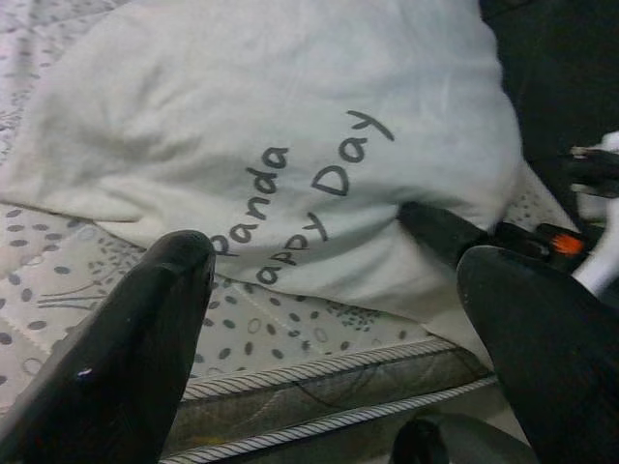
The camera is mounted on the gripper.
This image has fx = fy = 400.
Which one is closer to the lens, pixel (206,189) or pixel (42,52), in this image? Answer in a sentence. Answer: Looking at pixel (206,189) and pixel (42,52), what sits nearer the lens is pixel (206,189).
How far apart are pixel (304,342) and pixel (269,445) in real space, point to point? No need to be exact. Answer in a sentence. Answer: The distance separating pixel (304,342) and pixel (269,445) is roughly 8 cm.
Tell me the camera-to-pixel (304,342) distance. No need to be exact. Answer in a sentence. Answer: The camera sees pixel (304,342) at a depth of 28 cm.
